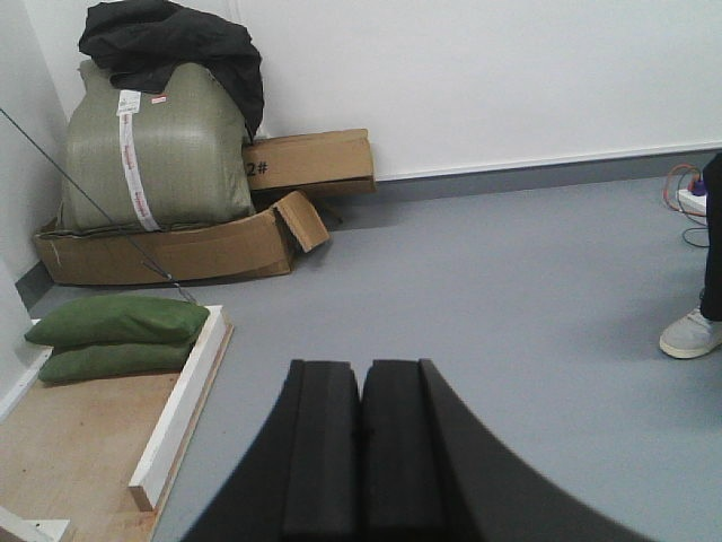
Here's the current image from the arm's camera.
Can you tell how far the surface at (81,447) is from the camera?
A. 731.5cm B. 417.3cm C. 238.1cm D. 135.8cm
D

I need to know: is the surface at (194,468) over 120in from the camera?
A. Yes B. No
B

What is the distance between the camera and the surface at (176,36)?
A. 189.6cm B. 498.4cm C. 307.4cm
A

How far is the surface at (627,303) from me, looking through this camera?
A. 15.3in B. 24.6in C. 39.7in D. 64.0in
D

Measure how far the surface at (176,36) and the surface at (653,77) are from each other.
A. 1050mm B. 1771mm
B

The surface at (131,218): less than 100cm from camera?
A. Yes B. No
B

